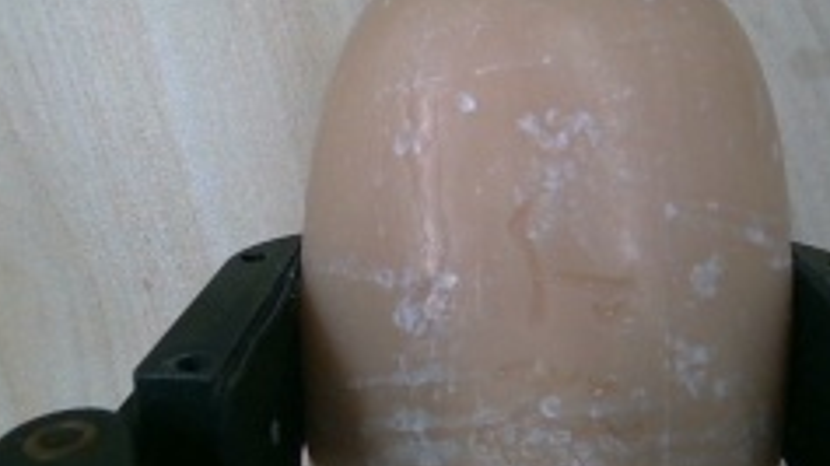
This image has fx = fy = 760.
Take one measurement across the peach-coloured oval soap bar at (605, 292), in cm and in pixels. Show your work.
Physical size ≈ 5.1 cm
Endpoints: (306, 292), (789, 292)
Size in pixels = 789 − 306 = 483 px
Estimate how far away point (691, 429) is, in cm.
7.2
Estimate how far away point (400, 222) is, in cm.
7.2
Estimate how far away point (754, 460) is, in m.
0.08
